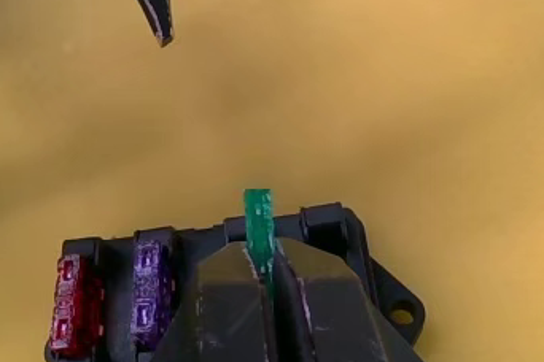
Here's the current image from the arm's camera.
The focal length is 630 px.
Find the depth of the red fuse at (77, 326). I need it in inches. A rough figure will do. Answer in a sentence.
Relative to the camera, the red fuse at (77, 326) sits at a depth of 5 in.
